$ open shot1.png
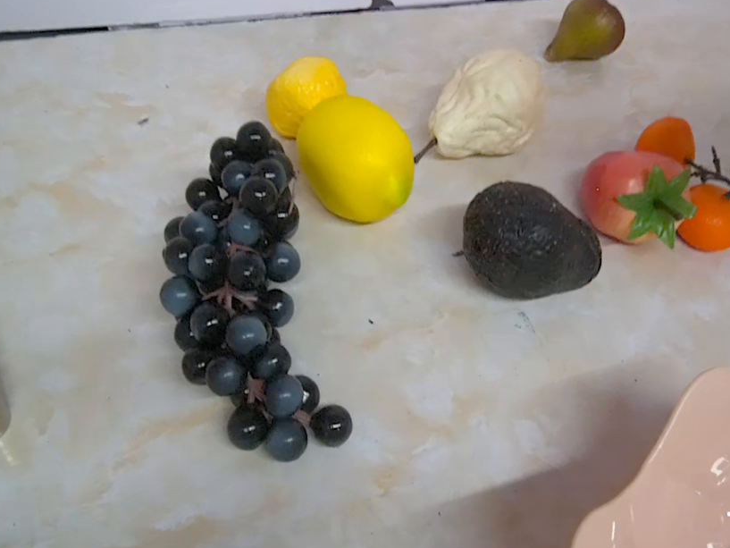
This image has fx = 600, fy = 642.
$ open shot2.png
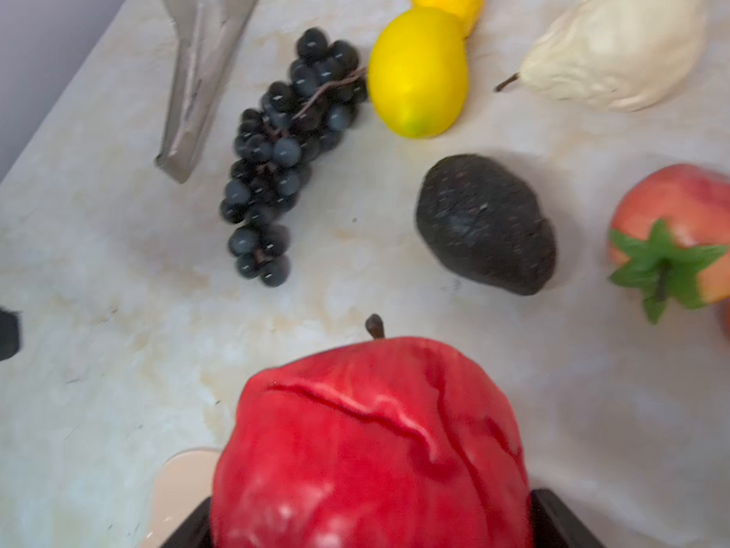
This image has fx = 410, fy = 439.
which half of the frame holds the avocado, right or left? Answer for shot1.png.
Right
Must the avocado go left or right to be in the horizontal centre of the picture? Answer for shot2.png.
Left
